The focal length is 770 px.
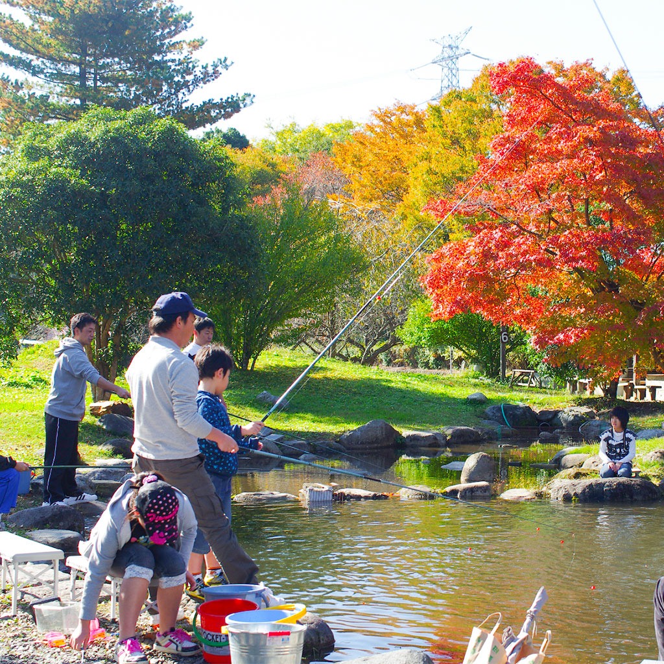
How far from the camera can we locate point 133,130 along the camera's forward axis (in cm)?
1373

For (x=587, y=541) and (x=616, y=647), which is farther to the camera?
(x=587, y=541)

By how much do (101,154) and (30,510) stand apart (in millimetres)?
8602

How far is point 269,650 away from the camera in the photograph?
308cm

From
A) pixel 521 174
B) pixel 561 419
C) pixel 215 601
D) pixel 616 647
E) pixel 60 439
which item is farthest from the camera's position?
pixel 561 419

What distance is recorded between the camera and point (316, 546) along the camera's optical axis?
21.8ft

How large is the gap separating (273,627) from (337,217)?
20524 millimetres

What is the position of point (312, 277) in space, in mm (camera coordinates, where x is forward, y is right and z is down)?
(18969, -469, -1343)

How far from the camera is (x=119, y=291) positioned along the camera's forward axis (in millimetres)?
13086

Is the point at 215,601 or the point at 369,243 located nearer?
the point at 215,601

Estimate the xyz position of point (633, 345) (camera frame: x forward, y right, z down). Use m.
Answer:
(12.01, 4.67, 0.21)

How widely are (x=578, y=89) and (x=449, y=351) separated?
1611 cm

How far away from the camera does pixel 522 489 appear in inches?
364

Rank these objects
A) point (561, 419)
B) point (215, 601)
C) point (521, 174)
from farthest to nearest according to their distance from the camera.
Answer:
point (561, 419) → point (521, 174) → point (215, 601)

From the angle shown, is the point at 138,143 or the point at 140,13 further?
the point at 140,13

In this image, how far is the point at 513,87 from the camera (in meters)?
12.3

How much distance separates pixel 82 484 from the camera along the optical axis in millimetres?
8031

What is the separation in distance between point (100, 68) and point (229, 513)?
71.8 feet

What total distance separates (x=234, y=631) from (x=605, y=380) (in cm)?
1621

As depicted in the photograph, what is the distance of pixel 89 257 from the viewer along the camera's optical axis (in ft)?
42.9

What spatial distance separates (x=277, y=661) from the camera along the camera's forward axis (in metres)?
3.09

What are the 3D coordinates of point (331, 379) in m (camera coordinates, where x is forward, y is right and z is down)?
(19.83, -0.02, 1.20)

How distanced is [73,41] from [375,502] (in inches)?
760
